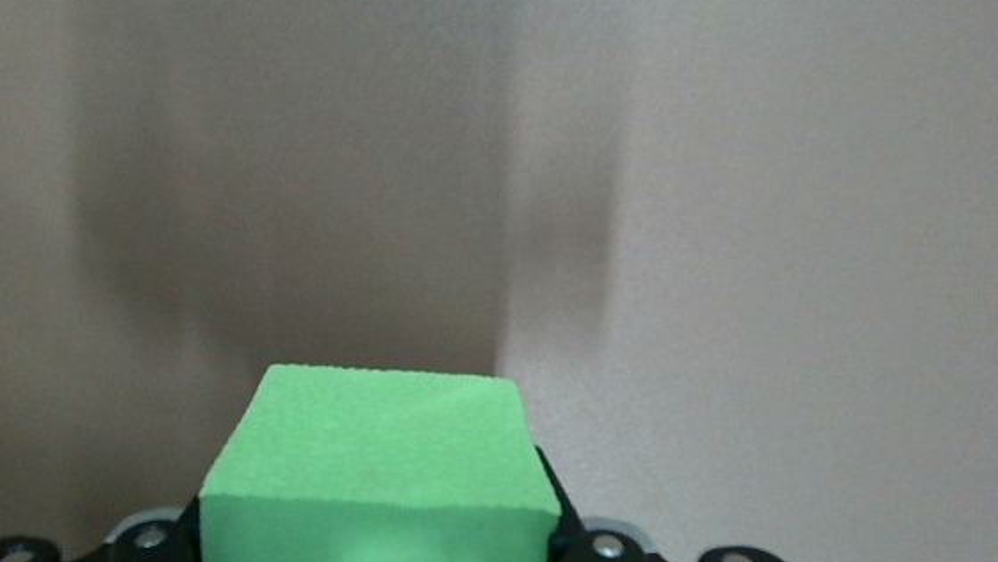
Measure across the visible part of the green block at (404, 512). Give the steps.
True size ≈ 5.8 cm
Opposite edges: (202, 512), (558, 512)
Size in the image = 558 − 202 = 356 px
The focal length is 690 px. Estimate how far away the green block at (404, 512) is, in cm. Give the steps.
Distance = focal length × true size ÷ size in the image = 690 × 5.8 ÷ 356 = 11.2 cm
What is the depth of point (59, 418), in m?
0.198
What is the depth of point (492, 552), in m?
0.114
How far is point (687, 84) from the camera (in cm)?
18.2
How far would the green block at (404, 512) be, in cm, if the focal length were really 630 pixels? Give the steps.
Distance = focal length × true size ÷ size in the image = 630 × 5.8 ÷ 356 = 10.3 cm
